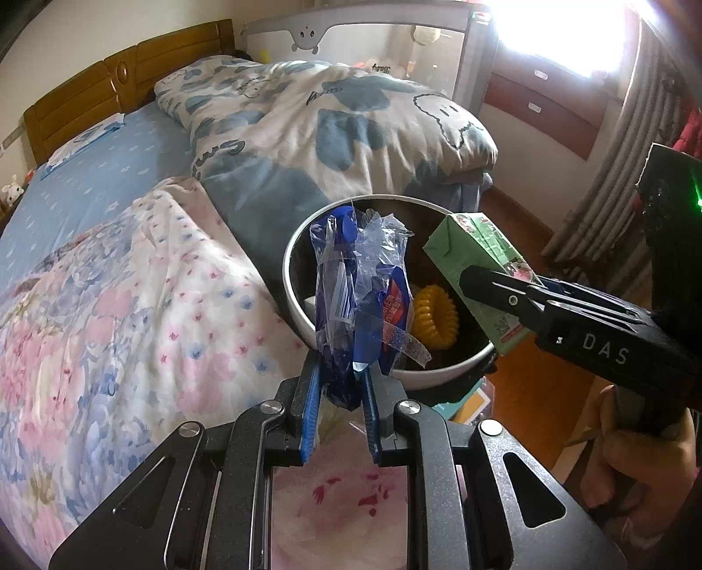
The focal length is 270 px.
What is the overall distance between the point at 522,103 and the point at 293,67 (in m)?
1.124

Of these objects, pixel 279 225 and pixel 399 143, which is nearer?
pixel 279 225

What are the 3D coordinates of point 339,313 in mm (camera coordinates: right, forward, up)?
(0, 113, -10)

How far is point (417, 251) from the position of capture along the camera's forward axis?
319mm

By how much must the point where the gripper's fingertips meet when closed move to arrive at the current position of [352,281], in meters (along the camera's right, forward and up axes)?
(0.006, -0.013, 0.038)

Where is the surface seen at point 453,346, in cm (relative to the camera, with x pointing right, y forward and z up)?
(11.8, 25.5, -5.9)

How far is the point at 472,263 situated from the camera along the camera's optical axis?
140 mm

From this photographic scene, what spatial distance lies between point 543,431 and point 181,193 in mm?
1223

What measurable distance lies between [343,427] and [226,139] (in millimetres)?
436

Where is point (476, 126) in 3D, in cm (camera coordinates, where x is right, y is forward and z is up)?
(28.7, 43.6, 33.5)

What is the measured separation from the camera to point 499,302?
0.388 ft

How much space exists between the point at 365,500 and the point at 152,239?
1.083 feet

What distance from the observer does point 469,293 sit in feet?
0.446

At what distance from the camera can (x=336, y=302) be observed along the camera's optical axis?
11.4 cm

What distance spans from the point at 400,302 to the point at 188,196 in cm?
34.0

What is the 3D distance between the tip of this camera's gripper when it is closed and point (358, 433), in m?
0.063

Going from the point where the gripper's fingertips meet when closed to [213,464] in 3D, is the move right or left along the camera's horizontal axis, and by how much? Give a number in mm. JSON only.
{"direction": "left", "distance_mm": 37}

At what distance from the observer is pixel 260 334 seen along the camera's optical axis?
0.196 meters

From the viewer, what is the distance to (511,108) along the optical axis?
968 millimetres

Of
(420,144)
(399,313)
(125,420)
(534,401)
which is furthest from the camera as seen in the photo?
(534,401)

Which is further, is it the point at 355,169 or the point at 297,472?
the point at 355,169

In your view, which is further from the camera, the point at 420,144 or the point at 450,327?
the point at 420,144

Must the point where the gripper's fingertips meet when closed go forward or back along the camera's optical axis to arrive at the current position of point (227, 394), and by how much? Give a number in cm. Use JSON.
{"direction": "forward", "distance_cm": 3.5}

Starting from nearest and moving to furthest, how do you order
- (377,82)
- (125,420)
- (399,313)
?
(399,313), (125,420), (377,82)

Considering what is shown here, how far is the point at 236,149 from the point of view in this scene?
33.8 cm

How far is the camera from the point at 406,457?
65mm

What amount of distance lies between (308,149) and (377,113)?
14.9cm
